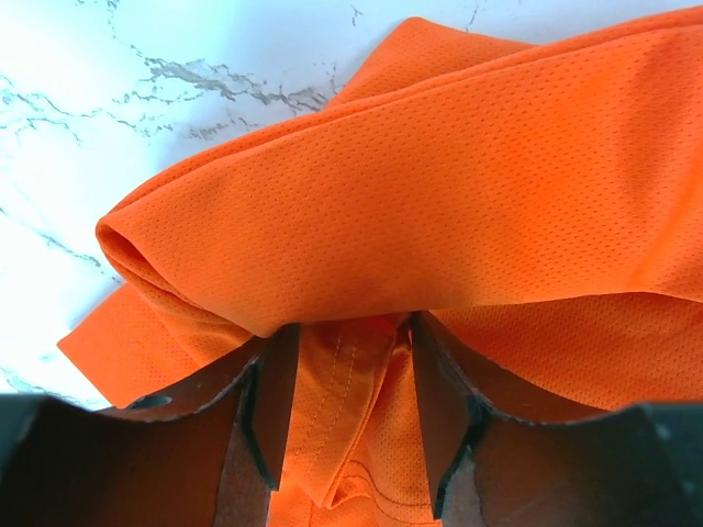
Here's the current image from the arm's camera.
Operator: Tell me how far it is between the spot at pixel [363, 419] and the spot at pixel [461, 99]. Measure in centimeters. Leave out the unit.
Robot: 10.4
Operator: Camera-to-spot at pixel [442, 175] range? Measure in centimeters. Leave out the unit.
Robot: 10.0
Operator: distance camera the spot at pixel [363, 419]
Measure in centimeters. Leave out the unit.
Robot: 14.5
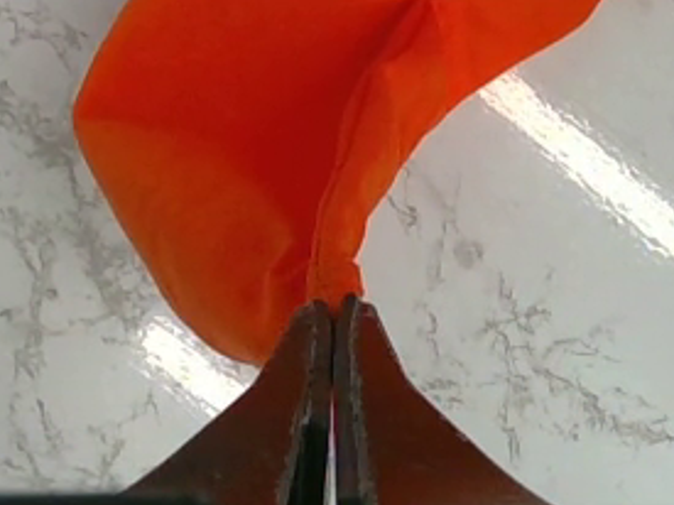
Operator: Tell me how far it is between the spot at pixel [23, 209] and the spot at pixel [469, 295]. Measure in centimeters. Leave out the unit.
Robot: 19.4
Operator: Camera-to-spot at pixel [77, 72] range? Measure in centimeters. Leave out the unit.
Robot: 39.8
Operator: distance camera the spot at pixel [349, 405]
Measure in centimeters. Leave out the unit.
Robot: 10.2
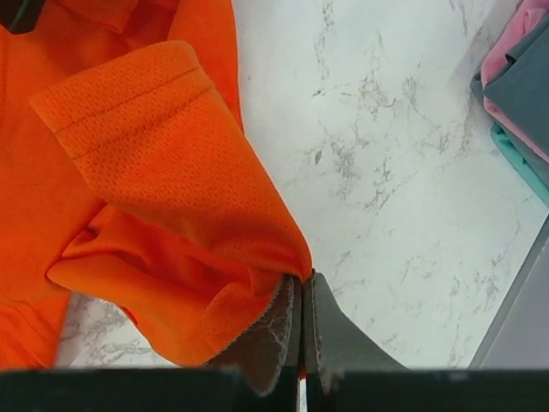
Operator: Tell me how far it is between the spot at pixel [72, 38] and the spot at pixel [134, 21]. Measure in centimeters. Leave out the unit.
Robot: 4.1
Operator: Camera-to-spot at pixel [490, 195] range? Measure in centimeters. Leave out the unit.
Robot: 48.6
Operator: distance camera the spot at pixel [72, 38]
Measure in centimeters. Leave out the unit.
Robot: 30.8
